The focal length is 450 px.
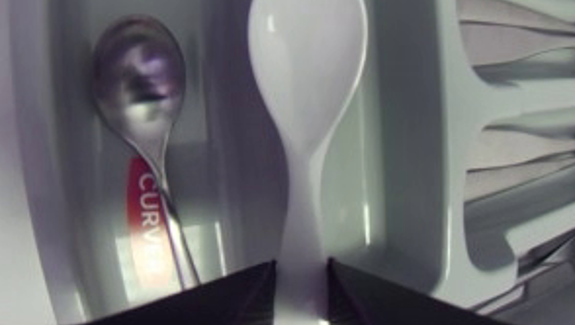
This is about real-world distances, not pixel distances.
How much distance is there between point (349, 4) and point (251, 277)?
6.5 centimetres

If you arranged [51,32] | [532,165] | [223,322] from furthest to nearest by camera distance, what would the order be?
[532,165] > [51,32] > [223,322]

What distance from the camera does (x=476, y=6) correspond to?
0.587 ft

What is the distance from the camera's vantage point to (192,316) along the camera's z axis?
6.3 centimetres

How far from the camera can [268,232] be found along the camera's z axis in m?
0.134

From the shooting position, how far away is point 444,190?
0.131m

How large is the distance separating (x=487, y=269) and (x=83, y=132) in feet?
0.464

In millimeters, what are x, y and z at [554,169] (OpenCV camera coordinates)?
(147, 4, 215)

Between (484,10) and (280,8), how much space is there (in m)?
0.127

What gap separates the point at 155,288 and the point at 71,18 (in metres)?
0.091

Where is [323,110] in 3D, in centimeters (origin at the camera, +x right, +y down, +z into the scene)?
(0.8, -1.2, 10.3)

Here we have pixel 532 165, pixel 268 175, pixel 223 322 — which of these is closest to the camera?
pixel 223 322

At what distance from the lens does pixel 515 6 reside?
0.188m

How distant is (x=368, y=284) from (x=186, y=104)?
8.4 centimetres

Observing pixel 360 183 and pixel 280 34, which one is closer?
pixel 280 34

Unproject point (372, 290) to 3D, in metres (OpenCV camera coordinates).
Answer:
(0.015, 0.023, 0.076)

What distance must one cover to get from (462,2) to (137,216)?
157mm

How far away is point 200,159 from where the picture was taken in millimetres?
141

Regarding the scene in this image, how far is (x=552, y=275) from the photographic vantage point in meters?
0.222

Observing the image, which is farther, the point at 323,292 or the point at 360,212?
the point at 360,212

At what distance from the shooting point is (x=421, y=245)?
0.143 m

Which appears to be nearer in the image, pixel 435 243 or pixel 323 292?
pixel 323 292

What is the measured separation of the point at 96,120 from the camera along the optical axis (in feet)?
0.420
